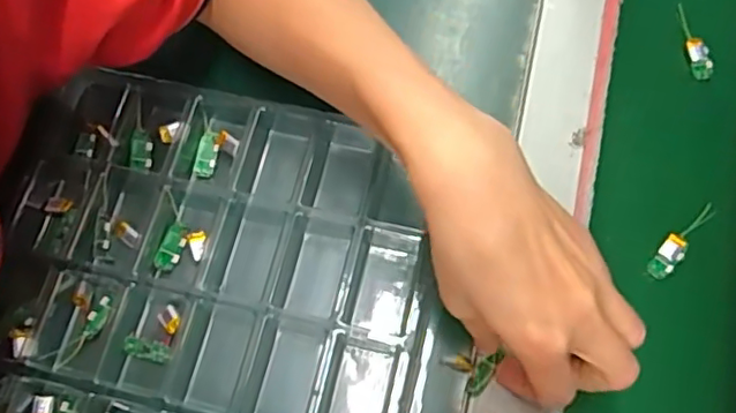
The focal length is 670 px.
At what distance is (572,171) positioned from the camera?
393 mm

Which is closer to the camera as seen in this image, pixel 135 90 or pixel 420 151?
pixel 420 151

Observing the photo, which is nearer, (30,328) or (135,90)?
(30,328)

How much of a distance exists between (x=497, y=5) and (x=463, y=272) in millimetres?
217

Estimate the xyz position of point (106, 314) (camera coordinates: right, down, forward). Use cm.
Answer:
(-14.3, 5.9, 36.7)

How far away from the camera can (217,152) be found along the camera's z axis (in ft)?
1.297

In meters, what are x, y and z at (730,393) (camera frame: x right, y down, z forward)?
(0.249, 0.129, 0.460)

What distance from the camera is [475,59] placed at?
0.414 meters

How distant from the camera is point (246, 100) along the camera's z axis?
38.6 cm

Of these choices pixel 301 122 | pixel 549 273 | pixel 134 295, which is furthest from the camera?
pixel 301 122

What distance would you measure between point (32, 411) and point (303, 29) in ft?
0.785

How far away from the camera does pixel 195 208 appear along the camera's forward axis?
386mm

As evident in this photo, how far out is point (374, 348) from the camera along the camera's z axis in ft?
1.164

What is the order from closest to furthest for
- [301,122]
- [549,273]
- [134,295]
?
[549,273] → [134,295] → [301,122]

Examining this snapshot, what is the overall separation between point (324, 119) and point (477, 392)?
172 millimetres

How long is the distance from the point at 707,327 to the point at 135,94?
407 mm

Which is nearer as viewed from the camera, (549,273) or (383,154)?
(549,273)

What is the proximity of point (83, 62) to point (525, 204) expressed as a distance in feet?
0.742

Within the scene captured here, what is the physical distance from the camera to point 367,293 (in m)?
0.369

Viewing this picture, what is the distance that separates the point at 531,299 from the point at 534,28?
0.698 feet

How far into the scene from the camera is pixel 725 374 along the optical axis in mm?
461

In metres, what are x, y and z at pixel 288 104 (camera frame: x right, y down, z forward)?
(-0.045, -0.058, 0.381)

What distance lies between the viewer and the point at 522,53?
0.416 meters
